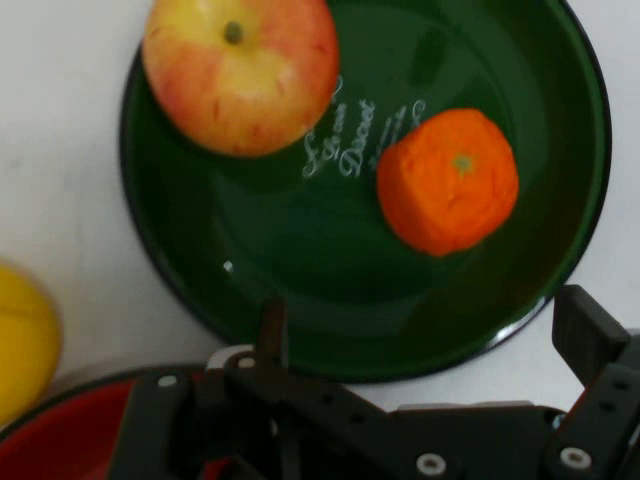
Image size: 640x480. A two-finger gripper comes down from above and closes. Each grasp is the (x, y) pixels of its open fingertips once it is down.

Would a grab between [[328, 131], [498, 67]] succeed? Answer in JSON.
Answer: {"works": false, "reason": "misses"}

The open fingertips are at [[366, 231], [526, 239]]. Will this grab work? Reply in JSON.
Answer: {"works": true}

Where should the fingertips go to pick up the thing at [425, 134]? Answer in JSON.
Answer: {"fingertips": [[367, 135], [513, 243]]}

